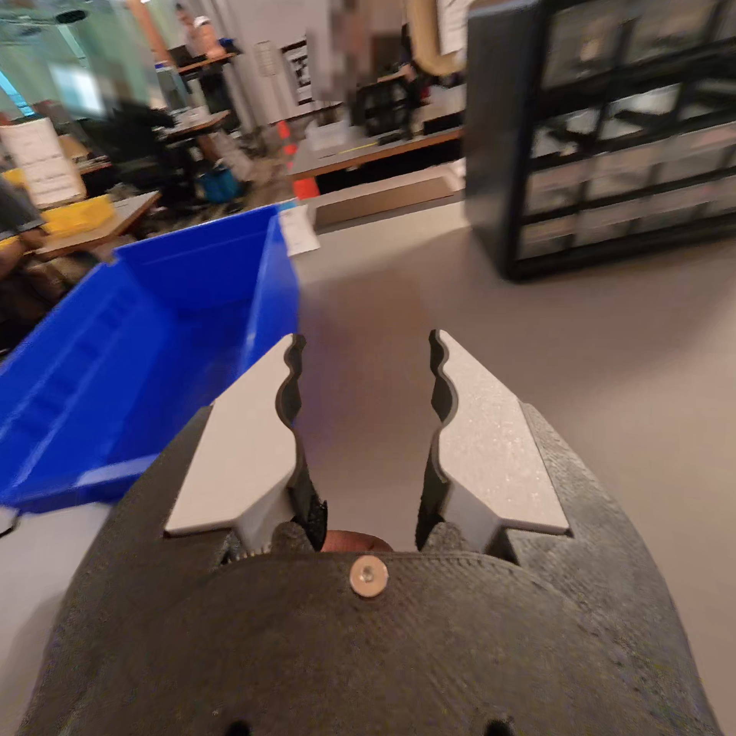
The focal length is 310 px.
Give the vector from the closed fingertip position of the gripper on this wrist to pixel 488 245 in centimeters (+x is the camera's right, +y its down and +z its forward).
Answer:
(14.0, -12.6, 20.7)

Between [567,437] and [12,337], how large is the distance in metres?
2.330

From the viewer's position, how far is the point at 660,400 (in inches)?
8.69

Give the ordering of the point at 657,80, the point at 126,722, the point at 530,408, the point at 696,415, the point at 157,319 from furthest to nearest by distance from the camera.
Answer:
the point at 157,319, the point at 657,80, the point at 696,415, the point at 530,408, the point at 126,722

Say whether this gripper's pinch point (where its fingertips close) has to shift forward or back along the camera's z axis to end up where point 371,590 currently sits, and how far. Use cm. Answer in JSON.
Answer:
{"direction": "back", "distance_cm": 10.0}

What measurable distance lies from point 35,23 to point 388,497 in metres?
7.679

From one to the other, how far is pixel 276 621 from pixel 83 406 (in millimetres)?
354

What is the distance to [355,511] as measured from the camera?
0.214m

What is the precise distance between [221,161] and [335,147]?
2.935 metres

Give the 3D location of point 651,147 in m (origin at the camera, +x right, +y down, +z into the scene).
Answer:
(0.237, -0.184, 0.258)

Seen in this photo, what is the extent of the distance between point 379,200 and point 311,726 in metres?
0.645

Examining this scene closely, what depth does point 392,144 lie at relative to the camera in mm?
1543

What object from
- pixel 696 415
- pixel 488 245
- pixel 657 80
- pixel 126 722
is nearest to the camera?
pixel 126 722

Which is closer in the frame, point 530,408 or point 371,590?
point 371,590

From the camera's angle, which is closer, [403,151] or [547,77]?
[547,77]

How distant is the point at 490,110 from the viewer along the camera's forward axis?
11.01 inches

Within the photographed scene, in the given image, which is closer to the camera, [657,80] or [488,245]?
[657,80]

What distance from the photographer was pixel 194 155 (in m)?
3.883

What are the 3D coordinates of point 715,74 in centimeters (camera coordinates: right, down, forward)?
(25.8, -21.8, 22.9)

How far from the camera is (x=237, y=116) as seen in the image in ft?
15.443

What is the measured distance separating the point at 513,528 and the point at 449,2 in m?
0.692

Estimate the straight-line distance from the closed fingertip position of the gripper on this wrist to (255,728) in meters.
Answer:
0.130

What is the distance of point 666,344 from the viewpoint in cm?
24.9

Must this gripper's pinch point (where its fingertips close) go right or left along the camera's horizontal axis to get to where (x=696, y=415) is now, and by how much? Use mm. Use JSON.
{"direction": "right", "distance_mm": 222}

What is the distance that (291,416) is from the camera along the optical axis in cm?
10.4

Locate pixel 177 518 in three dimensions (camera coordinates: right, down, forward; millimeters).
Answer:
(-39, 31, 63)

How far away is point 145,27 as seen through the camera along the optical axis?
13.731ft
